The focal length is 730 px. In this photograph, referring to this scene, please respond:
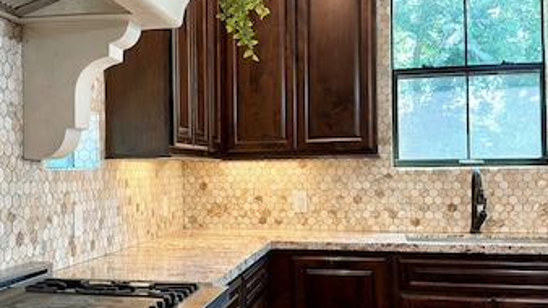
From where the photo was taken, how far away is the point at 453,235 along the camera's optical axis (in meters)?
4.21

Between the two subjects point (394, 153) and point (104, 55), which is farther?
point (394, 153)

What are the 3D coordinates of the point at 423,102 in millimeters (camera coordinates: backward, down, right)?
(-4485, -303, 882)

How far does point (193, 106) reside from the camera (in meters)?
3.51

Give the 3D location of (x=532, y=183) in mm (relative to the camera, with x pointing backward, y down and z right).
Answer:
(-4306, 168, 1440)

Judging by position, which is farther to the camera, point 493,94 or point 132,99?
point 493,94

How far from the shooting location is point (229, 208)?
4.50m

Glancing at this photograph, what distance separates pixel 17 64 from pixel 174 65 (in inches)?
36.7

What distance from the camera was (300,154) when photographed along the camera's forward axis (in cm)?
411

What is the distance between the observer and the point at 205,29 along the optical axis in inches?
149

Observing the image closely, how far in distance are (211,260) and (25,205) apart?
0.83m

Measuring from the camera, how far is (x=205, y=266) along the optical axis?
2.73m

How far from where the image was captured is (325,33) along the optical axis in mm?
4089

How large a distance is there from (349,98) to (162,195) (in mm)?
1158

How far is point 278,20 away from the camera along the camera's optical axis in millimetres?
4132

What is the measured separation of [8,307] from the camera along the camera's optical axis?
6.05 ft

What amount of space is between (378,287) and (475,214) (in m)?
0.81

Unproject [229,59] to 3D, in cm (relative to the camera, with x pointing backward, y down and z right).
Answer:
(-416, -54, -25)

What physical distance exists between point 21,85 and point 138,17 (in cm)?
48

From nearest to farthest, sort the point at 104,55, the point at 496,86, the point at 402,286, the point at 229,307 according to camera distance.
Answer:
1. the point at 104,55
2. the point at 229,307
3. the point at 402,286
4. the point at 496,86

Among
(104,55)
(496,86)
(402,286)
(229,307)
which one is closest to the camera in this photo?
(104,55)

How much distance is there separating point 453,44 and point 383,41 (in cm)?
41

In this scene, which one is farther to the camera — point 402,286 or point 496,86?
point 496,86
